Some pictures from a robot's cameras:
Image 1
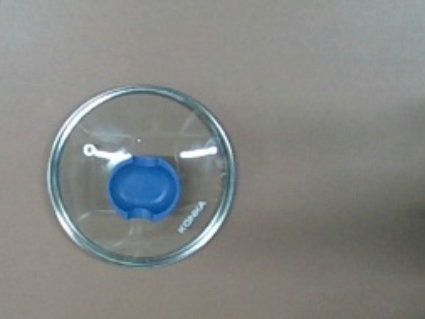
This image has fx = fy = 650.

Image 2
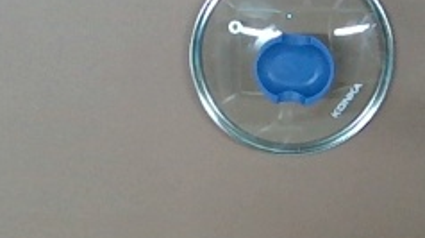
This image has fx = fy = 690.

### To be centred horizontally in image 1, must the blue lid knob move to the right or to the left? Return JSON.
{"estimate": "right"}

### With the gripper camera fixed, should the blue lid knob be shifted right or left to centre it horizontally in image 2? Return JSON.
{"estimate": "left"}

